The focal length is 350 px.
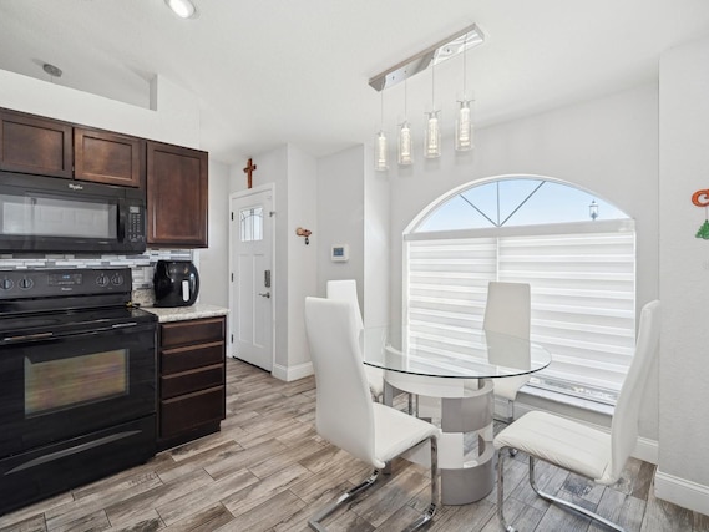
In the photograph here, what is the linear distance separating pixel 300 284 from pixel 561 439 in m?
2.93

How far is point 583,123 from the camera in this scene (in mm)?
2735

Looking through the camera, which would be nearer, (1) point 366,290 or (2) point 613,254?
(2) point 613,254

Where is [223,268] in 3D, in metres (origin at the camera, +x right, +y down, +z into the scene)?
(-1.77, 0.03, 4.77)

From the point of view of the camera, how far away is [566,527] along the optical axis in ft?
5.87

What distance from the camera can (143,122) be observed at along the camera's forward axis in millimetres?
2644

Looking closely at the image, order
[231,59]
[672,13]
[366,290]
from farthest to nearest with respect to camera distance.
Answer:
[366,290] → [231,59] → [672,13]

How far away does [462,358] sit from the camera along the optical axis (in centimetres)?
207

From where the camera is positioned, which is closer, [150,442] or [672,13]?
[672,13]

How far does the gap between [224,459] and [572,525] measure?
205 centimetres

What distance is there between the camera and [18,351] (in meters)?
1.82

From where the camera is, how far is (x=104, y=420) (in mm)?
2090

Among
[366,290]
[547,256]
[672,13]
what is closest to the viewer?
[672,13]

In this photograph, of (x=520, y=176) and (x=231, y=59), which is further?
(x=520, y=176)

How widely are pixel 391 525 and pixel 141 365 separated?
1744mm

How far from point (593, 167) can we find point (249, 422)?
11.0 ft

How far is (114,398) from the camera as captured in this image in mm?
2134

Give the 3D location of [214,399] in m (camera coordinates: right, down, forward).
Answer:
(-1.04, 0.99, 2.63)

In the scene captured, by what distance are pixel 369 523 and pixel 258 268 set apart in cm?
309

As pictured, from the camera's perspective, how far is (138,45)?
7.18ft

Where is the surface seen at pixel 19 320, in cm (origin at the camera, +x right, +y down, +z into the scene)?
(-192, 31, 201)

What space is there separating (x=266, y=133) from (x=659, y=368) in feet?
11.9

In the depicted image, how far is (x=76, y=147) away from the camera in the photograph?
7.35 feet
